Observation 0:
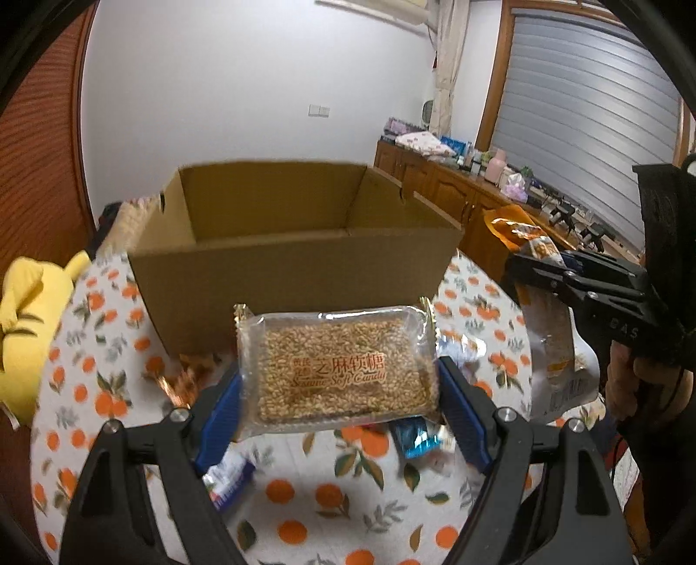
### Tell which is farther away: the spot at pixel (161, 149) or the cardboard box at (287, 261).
That would be the spot at pixel (161, 149).

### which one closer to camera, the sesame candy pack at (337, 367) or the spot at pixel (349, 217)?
The sesame candy pack at (337, 367) is nearer.

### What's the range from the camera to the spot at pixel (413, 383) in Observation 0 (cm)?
10.5 centimeters or so.

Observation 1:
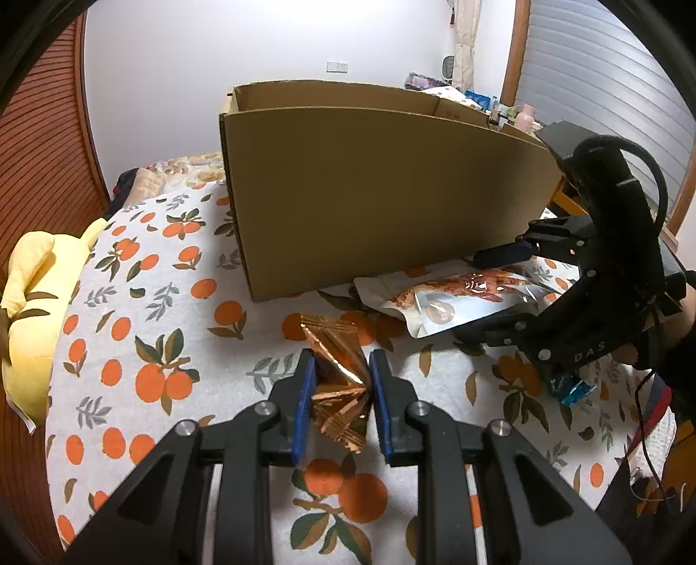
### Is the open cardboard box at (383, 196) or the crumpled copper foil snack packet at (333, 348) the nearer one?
Pretty sure it's the crumpled copper foil snack packet.

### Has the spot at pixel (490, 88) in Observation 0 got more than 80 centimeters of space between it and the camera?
yes

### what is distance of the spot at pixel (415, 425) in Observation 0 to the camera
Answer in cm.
Depth: 19.1 centimeters.

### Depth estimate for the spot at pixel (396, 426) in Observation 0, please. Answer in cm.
I'd say 20.7 centimeters.

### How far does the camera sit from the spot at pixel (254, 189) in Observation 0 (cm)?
That's 36.9 centimeters.

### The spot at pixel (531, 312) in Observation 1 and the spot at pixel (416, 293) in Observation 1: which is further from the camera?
The spot at pixel (416, 293) in Observation 1, it's more distant.

